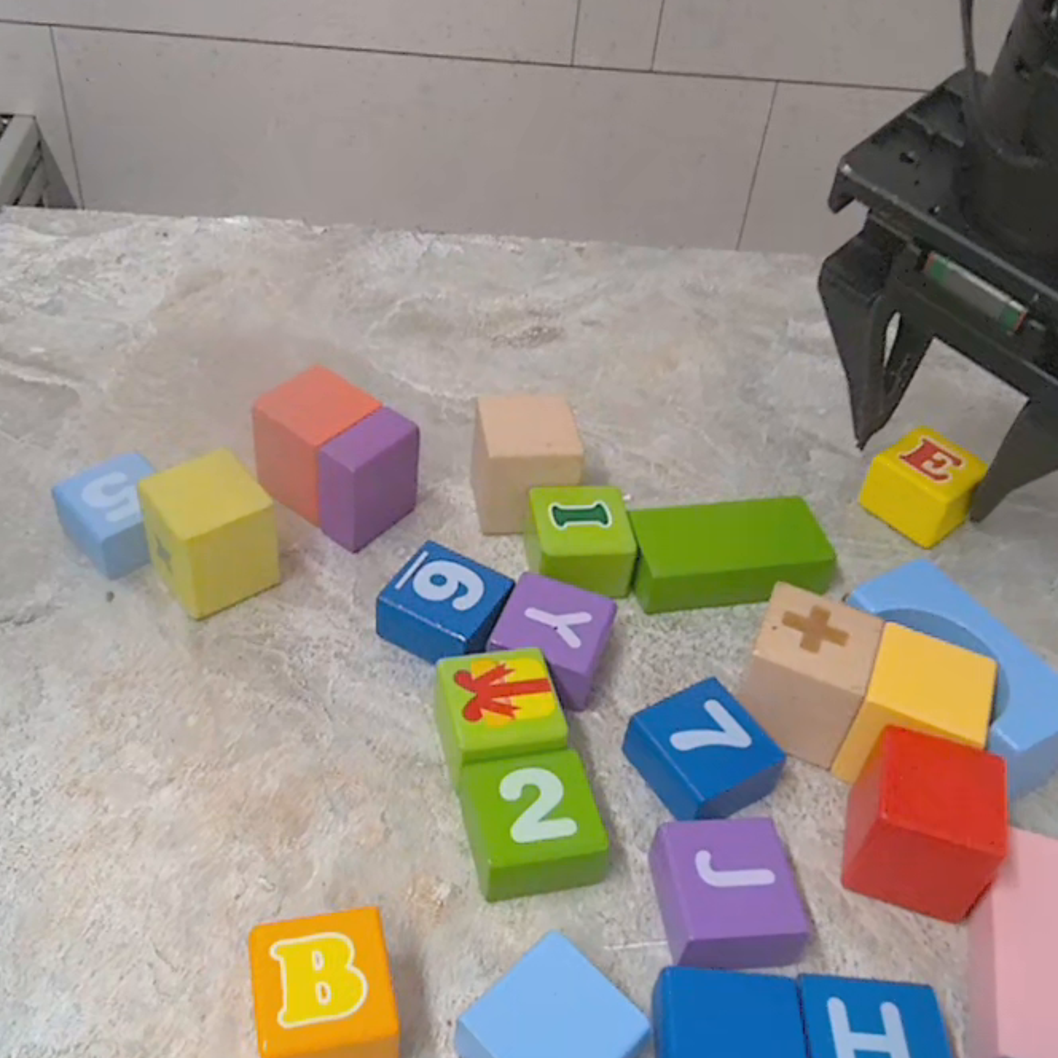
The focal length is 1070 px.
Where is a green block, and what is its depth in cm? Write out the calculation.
Position in the image: (724, 550)
Endpoints: (639, 561), (830, 544)
Size in pixels = sqrt((830 - 639)**2 + (561 - 544)**2) = 192 px
Physical size ~ 6.2 cm
Depth = focal length * physical size / size in pixels = 1070 * 6.2 / 192 = 34.6 cm
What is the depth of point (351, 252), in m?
0.478
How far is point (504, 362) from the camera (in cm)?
42.6
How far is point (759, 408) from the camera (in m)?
0.415
